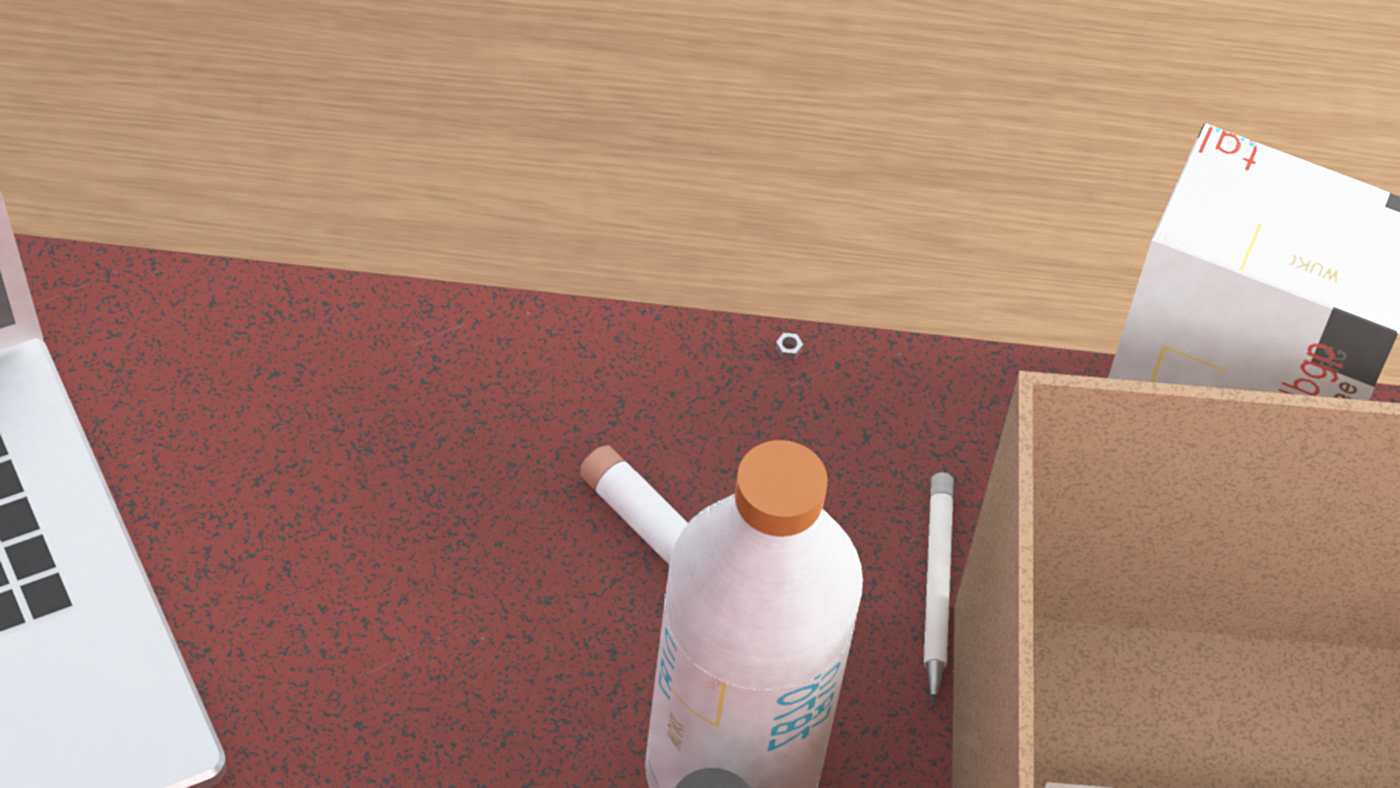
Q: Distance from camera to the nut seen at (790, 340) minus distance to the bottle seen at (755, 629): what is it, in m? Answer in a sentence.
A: The depth of the nut seen at (790, 340) exceeds that of the bottle seen at (755, 629) by 0.26 meters.
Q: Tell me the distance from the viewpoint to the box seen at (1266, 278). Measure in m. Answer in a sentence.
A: Along the camera's viewing axis, the box seen at (1266, 278) is 1.19 meters out.
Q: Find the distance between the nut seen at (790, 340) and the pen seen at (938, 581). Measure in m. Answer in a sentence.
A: The pen seen at (938, 581) lies at a distance from the nut seen at (790, 340) of about 0.13 meters.
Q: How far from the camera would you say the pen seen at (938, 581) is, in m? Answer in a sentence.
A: Looking through the camera, the pen seen at (938, 581) is about 1.28 meters away.
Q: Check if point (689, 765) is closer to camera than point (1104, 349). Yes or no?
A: yes
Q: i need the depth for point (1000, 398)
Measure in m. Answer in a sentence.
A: In camera coordinates, point (1000, 398) has a depth of 1.34 meters.
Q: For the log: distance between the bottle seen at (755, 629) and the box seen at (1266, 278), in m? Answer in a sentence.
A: The real-world distance between the bottle seen at (755, 629) and the box seen at (1266, 278) is approximately 0.25 meters.
